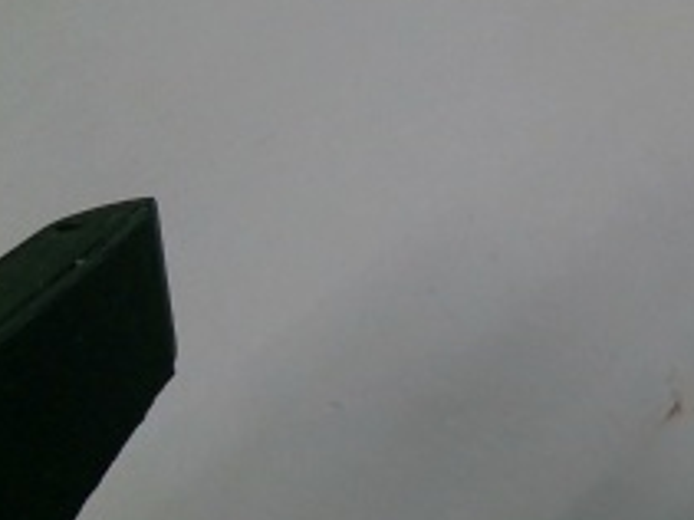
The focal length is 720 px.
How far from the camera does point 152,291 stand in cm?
9.2

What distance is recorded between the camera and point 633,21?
19.9 cm

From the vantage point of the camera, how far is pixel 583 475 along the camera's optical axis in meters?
0.146

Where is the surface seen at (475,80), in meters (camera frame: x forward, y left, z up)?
(0.207, -0.038, 0.053)

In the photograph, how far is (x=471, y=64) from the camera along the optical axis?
0.694ft

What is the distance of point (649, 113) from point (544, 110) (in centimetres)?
2.9

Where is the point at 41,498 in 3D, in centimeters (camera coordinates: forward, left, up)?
(7.5, 2.8, -2.2)

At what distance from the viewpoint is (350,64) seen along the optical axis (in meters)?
0.228

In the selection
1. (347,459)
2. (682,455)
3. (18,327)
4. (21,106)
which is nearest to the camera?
(18,327)

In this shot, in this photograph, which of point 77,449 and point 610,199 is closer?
point 77,449

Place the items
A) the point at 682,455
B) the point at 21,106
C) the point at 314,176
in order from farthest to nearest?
1. the point at 21,106
2. the point at 314,176
3. the point at 682,455

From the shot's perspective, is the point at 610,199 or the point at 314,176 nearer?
the point at 610,199

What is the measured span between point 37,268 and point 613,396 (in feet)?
0.388

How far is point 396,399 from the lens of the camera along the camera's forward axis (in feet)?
0.554

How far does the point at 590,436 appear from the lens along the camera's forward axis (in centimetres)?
14.9

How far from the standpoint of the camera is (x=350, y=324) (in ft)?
0.599

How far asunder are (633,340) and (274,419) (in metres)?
0.086

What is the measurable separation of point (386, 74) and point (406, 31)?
0.061 ft

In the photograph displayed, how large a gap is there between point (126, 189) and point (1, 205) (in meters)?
0.045

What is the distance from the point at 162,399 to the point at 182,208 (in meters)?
0.059

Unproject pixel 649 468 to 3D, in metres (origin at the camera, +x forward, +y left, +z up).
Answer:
(0.142, -0.062, -0.043)

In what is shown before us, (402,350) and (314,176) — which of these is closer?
(402,350)

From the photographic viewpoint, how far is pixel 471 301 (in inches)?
6.84
